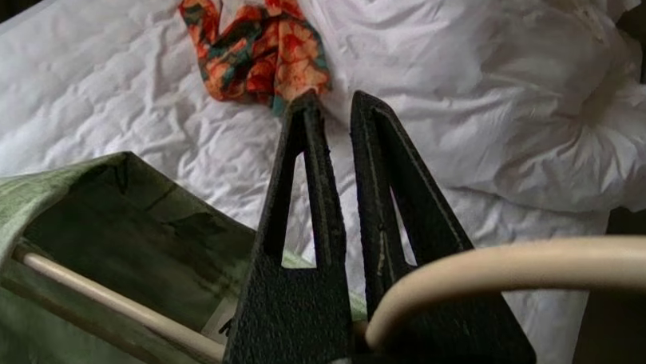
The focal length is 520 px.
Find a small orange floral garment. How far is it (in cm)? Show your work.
Location: (255, 40)
Opposite edges: (196, 55), (298, 8)
Size in pixels = √((298 − 196)² + (55 − 8)²) = 112 px
Actual size ≈ 22.2 cm
Distance from the camera = focal length × actual size ÷ size in pixels = 520 × 22.2 ÷ 112 = 103.1 cm
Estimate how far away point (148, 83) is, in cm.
95.4
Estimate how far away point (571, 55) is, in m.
0.95
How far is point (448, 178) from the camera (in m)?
0.96
